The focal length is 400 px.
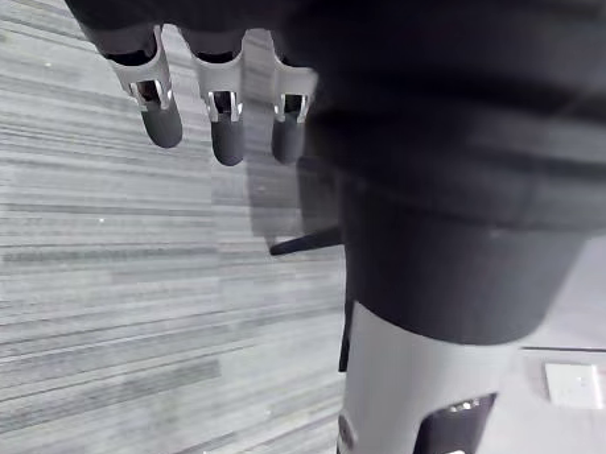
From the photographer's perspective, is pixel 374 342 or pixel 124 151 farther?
pixel 124 151

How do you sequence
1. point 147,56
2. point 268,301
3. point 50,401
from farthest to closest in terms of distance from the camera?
1. point 268,301
2. point 50,401
3. point 147,56

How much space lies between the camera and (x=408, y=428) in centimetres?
7.2

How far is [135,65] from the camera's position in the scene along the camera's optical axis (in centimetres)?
12.6

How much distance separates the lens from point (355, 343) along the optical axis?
0.07 metres

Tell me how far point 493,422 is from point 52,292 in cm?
99.3

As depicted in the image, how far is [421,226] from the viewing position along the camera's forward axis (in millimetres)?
56

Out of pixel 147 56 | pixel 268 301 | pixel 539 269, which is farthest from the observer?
pixel 268 301

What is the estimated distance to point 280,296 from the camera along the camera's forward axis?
2.618ft

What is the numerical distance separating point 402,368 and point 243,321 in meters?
0.70

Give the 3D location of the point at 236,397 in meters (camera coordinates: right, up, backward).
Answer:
(-0.115, -0.296, -0.709)

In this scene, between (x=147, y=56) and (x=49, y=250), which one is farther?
(x=49, y=250)

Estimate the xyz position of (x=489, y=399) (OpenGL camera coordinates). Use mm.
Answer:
(34, -31, -74)

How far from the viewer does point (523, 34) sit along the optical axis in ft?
0.15

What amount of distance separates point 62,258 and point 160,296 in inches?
5.92

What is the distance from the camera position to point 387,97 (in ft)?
0.17

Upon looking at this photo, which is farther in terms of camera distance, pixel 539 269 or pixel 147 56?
pixel 147 56

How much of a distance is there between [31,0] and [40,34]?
0.05 meters

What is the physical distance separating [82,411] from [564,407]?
923 millimetres

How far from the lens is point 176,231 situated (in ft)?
2.20

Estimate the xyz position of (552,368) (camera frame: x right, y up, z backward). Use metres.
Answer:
(0.547, -0.310, -0.887)

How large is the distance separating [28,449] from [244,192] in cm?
48.8

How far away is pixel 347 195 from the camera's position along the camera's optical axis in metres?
0.06
